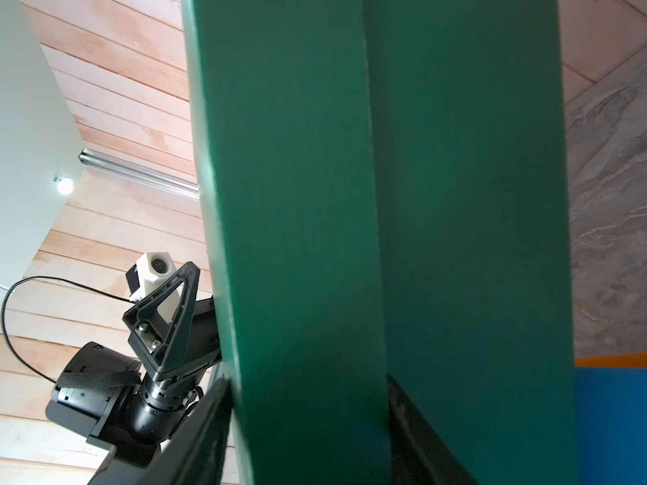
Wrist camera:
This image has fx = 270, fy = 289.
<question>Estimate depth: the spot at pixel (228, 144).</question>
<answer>about 2.3 inches</answer>
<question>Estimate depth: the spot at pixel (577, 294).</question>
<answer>about 15.7 inches</answer>
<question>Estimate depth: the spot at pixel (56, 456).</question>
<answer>about 20.6 inches</answer>
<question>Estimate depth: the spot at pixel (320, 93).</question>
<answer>about 2.5 inches</answer>
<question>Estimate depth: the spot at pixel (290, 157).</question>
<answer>about 2.5 inches</answer>
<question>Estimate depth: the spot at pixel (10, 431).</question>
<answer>about 20.1 inches</answer>
